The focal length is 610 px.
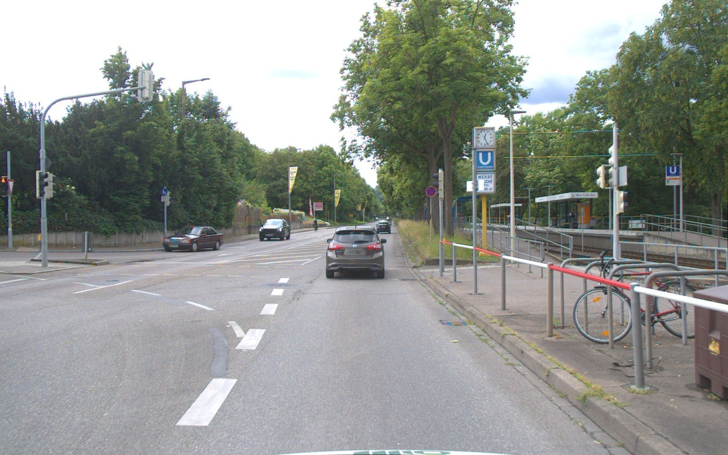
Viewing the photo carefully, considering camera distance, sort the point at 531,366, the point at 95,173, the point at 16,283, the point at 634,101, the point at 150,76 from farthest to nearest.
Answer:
the point at 634,101, the point at 95,173, the point at 150,76, the point at 16,283, the point at 531,366

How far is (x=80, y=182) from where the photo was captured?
32.2m

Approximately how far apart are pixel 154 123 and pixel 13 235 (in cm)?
963

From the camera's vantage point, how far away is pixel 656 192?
51.4m

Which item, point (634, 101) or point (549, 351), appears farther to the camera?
point (634, 101)

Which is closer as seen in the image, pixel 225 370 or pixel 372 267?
pixel 225 370

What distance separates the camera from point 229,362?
22.8 feet

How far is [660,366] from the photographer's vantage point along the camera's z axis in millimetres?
6032

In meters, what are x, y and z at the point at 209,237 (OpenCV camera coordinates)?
(-8.89, 0.74, 34.02)

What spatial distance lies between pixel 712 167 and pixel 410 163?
2004 cm

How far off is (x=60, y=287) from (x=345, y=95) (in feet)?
70.3

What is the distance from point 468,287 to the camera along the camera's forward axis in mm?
14334

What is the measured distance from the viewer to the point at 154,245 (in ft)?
125

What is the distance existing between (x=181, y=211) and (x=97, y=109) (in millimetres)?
9576

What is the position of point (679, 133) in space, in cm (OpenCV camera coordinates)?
(2113, -589, 4181)

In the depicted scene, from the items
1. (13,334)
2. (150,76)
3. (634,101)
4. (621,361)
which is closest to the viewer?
(621,361)

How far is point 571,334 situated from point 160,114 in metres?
31.7

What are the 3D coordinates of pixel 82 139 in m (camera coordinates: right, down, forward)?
(-15.22, -4.24, 32.41)

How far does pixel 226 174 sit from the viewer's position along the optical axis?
4851 centimetres

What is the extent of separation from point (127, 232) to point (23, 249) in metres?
6.34

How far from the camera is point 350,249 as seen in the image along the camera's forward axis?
685 inches

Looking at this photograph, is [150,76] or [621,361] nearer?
[621,361]

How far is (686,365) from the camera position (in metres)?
6.05
